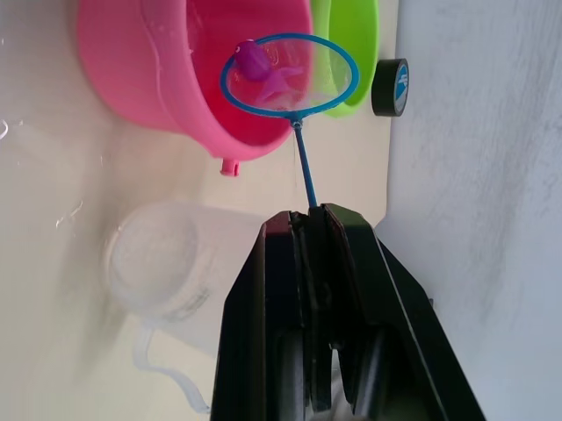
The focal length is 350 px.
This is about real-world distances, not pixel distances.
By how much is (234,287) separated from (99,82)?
17.5cm

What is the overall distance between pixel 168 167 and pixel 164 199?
0.024 metres

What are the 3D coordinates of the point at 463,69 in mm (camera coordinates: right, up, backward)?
(343, 258, -645)

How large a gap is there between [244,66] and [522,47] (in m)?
0.631

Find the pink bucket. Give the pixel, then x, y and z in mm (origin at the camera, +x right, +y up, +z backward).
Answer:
(168, 71), at (-49, 59, -150)

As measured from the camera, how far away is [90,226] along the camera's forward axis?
211 mm

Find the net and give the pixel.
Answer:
(290,74)

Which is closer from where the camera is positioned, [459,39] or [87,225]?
[87,225]

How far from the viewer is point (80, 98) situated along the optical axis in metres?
0.192

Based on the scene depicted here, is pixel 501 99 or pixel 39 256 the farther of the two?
pixel 501 99

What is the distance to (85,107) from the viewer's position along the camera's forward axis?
196 millimetres

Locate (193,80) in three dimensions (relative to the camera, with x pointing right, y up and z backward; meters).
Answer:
(-0.039, 0.057, -0.154)

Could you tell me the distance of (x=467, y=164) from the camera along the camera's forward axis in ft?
2.356

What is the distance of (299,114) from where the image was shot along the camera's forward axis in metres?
0.163

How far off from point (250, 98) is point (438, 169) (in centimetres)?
68.8

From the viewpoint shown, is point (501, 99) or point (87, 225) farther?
point (501, 99)

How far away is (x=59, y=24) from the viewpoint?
0.176 meters

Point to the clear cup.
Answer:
[168, 264]

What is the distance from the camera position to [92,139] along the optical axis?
203 mm

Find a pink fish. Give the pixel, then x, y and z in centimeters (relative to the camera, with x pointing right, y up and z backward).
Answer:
(253, 60), at (-1.4, 7.3, -17.2)

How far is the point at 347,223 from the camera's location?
75 mm
